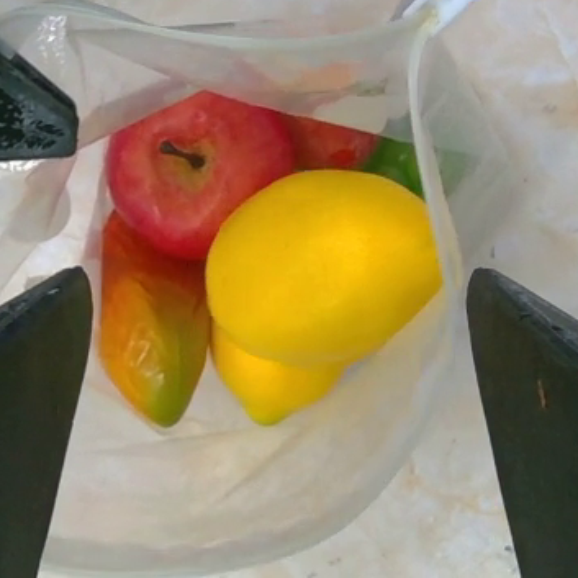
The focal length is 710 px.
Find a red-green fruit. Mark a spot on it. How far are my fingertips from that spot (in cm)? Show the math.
Where the fingertips would meet: at (279, 287), depth ≈ 14.9 cm
Red-green fruit: at (153, 325), depth ≈ 26.2 cm
Forward = object depth - fingertip depth = 26.2 - 14.9 = 11.3 cm
Right of the fingertips ≈ -5.0 cm
Down from the fingertips ≈ 2.9 cm
Distance = √(forward² + right² + down²) = √(11.3² + (-5.0)² + 2.9²) = 12.7 cm
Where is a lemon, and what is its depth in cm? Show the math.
Pixel: (325, 269)
Edge pixels: (236, 342), (406, 192)
Size in pixels = √((406 - 236)² + (342 - 192)²) = 227 px
Actual size ≈ 7.3 cm
Depth = focal length × actual size / size in pixels = 710 × 7.3 / 227 = 22.8 cm
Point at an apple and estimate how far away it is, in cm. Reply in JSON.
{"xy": [194, 172], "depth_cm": 27.1}
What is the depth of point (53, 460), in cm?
12.2
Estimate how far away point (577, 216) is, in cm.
36.2
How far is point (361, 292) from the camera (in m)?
0.22
